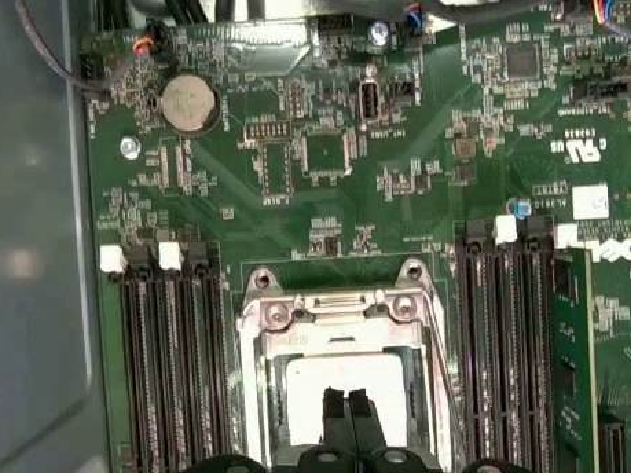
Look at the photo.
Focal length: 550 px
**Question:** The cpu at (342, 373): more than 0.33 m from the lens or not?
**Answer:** no

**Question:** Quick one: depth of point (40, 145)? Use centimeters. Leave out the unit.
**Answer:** 17.7

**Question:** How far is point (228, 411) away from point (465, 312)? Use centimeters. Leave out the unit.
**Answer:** 9.6

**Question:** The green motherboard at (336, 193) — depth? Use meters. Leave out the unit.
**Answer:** 0.204

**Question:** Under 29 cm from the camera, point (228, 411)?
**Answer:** yes

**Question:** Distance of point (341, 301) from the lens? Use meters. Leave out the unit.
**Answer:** 0.200

